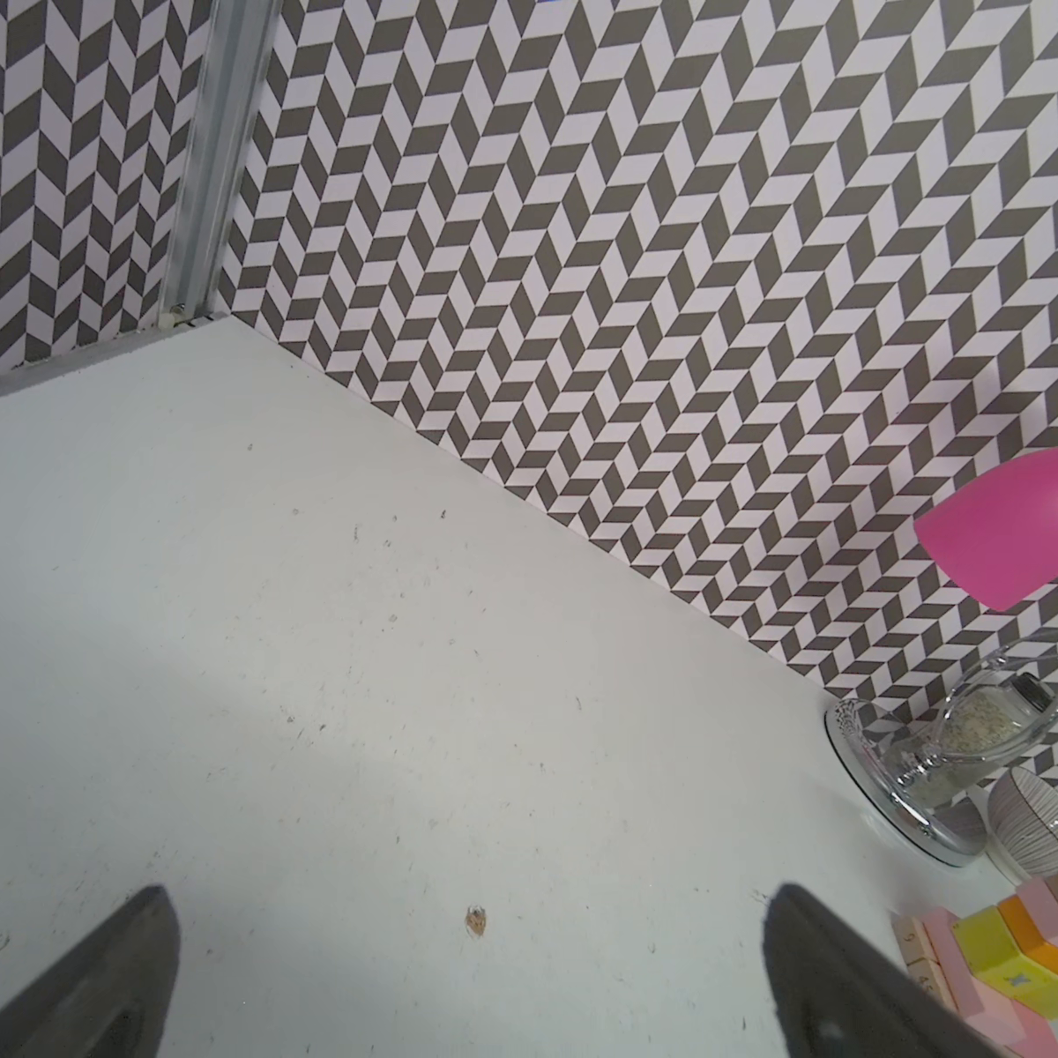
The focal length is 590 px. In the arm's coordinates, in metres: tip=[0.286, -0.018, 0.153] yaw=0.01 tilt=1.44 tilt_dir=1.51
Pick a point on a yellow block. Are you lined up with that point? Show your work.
Yellow block: pixel (1019, 979)
Going straight down, the gripper lands: below the image
Gap right in the image: about 0.414 m
Gap up in the image: about 0.103 m
Image right, in the arm's axes = (cos(yaw), sin(yaw)) = (cos(0.01), sin(0.01)) = (1.000, 0.010)
Image up, in the arm's axes = (-sin(yaw), cos(yaw)) = (-0.010, 1.000)
Move = gap right * image right + gap up * image up = 0.414 * (1.000, 0.010) + 0.103 * (-0.010, 1.000) = (0.413, 0.107) m
Target = tip + move = (0.286, -0.018) + (0.413, 0.107) = (0.699, 0.089) m
Length of the move = sqrt(0.413^2 + 0.107^2) = 0.427 m
Lined up (within 0.02 m)? 0.427 >= 0.02, so no
